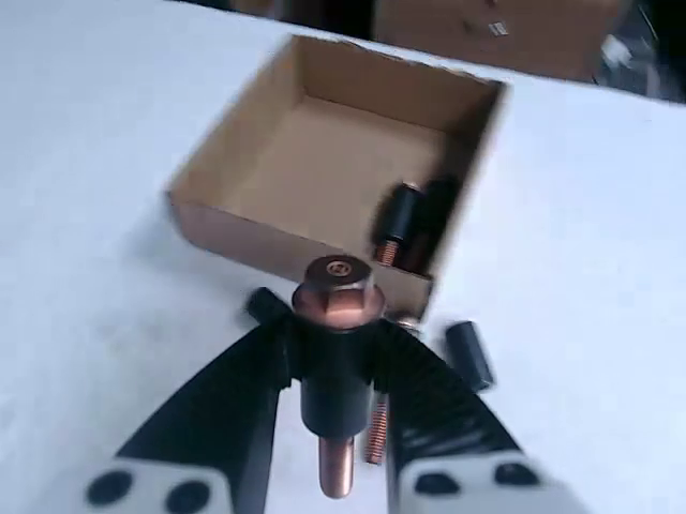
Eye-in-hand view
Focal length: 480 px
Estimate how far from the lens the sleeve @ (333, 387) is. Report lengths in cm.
About 12.9 centimetres
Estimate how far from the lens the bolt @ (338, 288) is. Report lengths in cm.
About 11.8 centimetres
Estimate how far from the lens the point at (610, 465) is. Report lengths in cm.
About 23.1 centimetres
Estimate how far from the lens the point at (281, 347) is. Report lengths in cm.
About 12.2 centimetres
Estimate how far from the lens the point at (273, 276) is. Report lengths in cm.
About 28.8 centimetres
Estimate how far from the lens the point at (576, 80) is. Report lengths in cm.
About 114.8 centimetres
